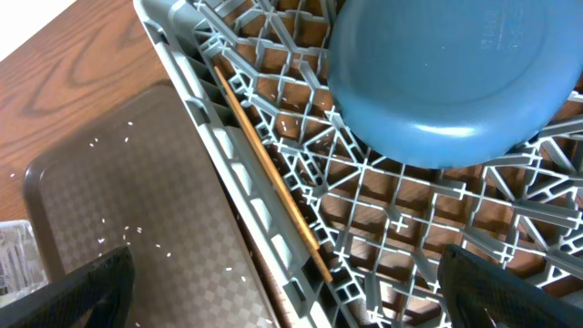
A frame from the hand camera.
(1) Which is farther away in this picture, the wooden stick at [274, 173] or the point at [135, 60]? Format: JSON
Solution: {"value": "point at [135, 60]"}
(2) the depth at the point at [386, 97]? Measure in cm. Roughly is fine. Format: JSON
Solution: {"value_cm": 23}
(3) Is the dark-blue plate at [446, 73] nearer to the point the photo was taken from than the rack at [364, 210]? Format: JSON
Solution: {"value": true}
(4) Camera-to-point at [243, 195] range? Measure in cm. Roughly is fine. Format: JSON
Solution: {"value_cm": 26}
